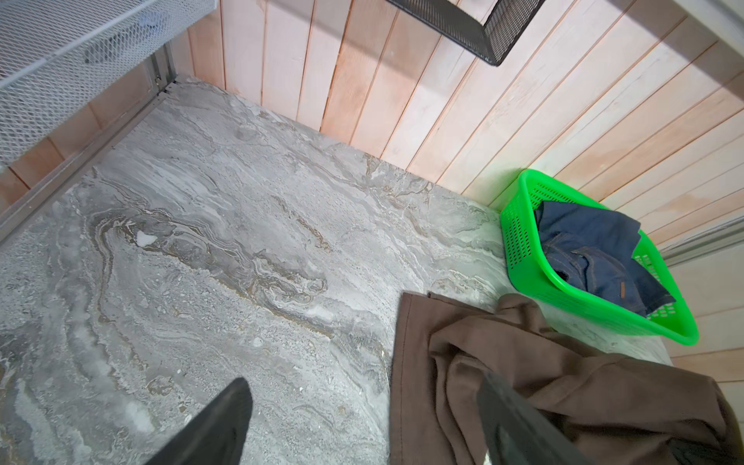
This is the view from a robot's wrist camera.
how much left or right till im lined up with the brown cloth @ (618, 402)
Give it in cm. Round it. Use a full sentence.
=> Measured sideways from the fingers, the position of the brown cloth @ (618, 402) is 29 centimetres to the right.
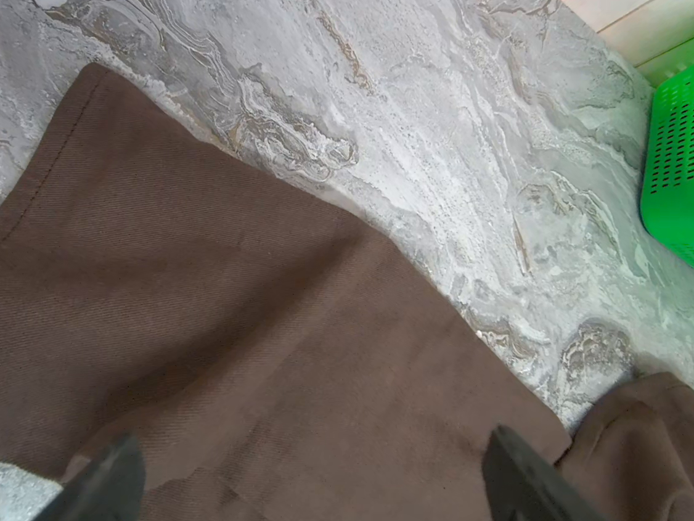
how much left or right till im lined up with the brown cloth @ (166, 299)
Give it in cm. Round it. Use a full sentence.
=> Measured sideways from the fingers, the position of the brown cloth @ (166, 299) is 9 centimetres to the left.
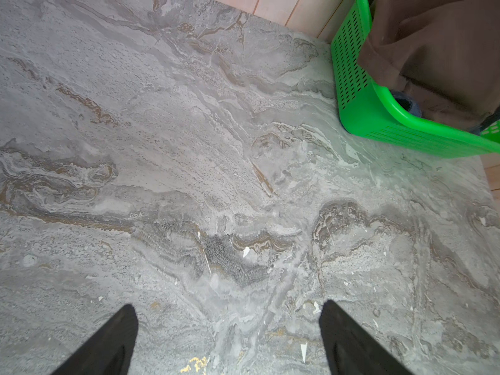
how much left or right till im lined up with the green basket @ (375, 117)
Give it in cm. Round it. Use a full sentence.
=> Measured sideways from the fingers, the position of the green basket @ (375, 117) is 22 centimetres to the right.
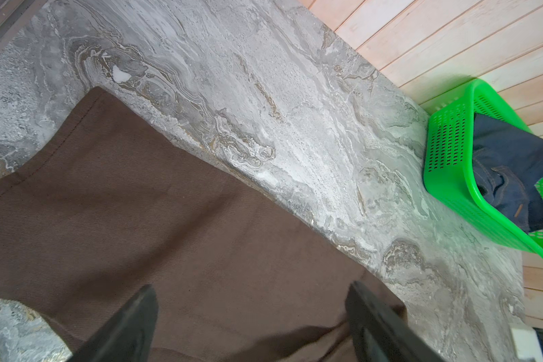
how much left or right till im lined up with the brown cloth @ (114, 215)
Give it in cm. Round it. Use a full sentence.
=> Measured sideways from the fingers, the position of the brown cloth @ (114, 215) is 15 centimetres to the left.
